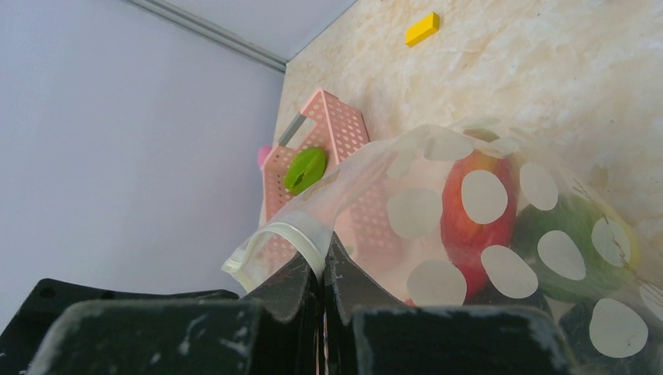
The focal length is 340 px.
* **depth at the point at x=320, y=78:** 72cm.
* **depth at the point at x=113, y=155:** 70cm.
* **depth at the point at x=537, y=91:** 32cm.
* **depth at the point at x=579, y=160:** 28cm.
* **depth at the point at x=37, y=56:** 65cm.
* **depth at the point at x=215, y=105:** 84cm.
